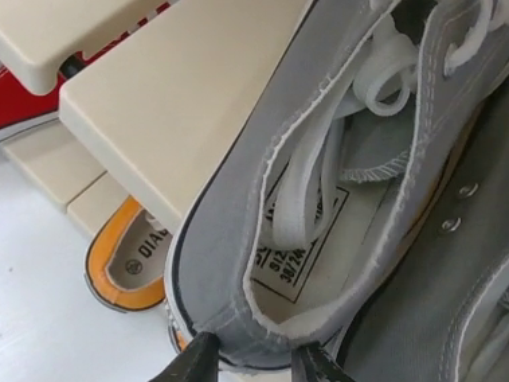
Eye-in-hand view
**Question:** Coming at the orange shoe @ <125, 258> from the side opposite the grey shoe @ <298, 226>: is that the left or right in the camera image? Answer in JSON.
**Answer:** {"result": "left"}

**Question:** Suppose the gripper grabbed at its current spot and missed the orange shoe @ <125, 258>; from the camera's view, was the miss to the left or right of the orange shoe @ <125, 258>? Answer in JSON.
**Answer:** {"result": "right"}

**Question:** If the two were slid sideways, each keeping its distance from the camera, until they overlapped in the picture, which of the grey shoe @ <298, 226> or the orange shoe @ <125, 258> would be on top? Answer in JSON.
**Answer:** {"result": "the grey shoe"}

